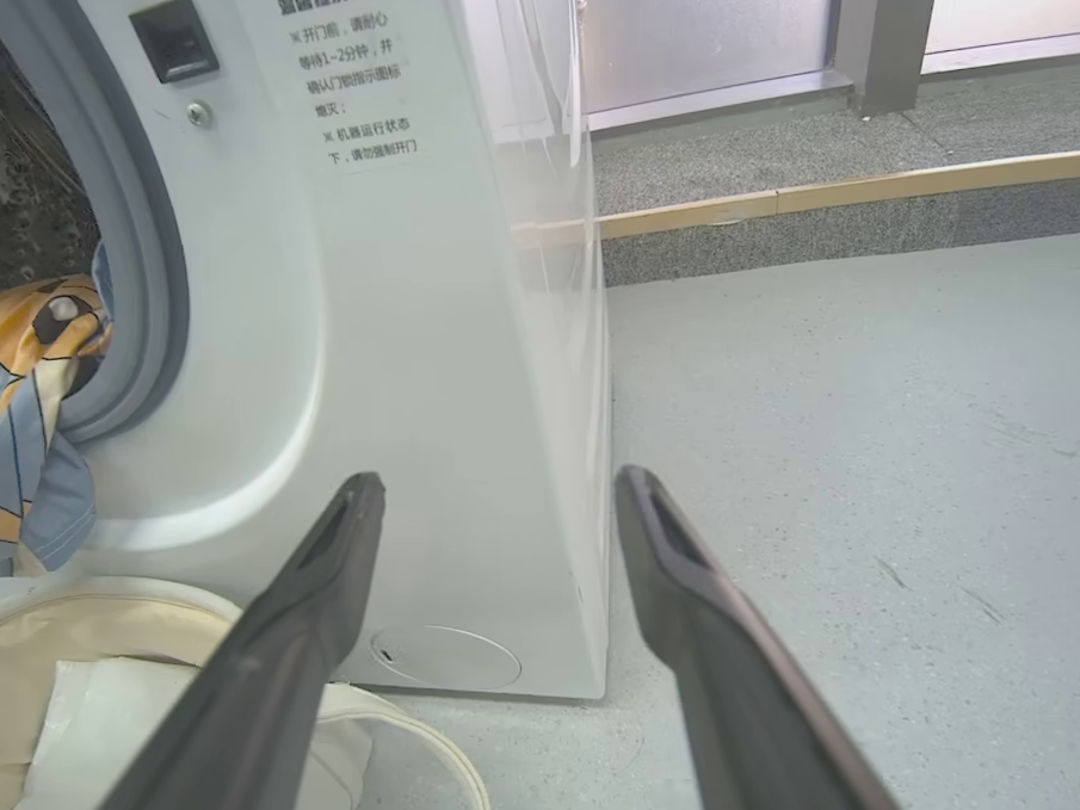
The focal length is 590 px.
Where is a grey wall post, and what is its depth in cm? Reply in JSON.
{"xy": [890, 38], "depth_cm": 87.0}
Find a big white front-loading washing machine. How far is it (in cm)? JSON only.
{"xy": [324, 128], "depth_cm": 17.8}
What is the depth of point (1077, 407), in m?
0.595
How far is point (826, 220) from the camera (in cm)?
83.5
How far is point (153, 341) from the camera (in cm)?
27.3
